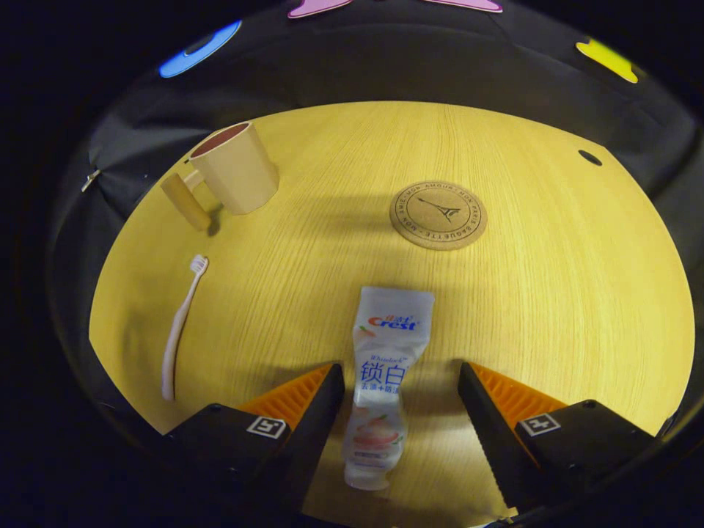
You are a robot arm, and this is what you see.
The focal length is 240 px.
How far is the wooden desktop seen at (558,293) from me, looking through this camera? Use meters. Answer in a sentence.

In camera coordinates, the wooden desktop seen at (558,293) has a depth of 0.141 m.

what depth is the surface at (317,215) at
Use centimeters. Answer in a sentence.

The range from the camera to the surface at (317,215) is 23.1 cm.

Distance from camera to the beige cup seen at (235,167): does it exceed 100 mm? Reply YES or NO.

YES

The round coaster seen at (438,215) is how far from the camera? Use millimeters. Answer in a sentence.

Looking through the camera, the round coaster seen at (438,215) is about 203 mm away.

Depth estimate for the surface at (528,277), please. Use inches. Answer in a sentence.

The distance from the camera to the surface at (528,277) is 6.1 in.

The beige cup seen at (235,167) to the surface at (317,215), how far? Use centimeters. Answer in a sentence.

The actual distance between the beige cup seen at (235,167) and the surface at (317,215) is close to 10.5 cm.

